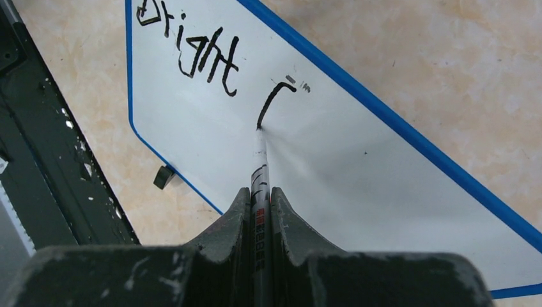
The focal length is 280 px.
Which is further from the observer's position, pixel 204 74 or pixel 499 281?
pixel 204 74

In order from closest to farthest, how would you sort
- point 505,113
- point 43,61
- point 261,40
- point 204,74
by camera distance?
point 261,40, point 204,74, point 505,113, point 43,61

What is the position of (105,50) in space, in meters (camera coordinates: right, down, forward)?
(-0.203, -0.129, 0.334)

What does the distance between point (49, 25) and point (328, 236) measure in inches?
16.23

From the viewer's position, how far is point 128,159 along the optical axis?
333 millimetres

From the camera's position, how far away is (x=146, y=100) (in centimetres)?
25.1

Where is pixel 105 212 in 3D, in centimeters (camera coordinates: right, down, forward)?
(-20.2, 6.9, 33.4)

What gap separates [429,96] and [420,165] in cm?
21.9

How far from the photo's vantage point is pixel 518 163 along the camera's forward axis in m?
0.296

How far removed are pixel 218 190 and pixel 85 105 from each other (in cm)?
21.6

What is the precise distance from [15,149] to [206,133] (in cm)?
29.0

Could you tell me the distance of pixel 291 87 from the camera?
5.77 inches

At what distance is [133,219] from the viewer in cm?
33.3

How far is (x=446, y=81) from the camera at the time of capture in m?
0.301

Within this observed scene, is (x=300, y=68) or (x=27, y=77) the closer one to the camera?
(x=300, y=68)

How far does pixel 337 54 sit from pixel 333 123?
199mm

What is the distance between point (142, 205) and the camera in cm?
33.1

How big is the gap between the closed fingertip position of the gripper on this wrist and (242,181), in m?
0.082

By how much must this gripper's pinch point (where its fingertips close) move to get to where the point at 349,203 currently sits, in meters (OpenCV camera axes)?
(0.051, 0.008, 0.016)

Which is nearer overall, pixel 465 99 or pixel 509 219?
pixel 509 219

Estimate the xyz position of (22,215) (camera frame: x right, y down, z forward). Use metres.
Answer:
(-0.310, 0.075, 0.339)

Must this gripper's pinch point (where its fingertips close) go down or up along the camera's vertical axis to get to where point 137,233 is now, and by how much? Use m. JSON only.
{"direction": "down", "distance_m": 0.073}

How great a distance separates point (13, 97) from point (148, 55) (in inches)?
10.37

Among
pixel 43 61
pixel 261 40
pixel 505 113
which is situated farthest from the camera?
pixel 43 61

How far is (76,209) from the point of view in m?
0.337

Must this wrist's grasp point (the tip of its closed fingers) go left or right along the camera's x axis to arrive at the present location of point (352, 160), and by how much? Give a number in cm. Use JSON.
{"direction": "right", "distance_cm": 4.7}

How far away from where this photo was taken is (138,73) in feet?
0.763
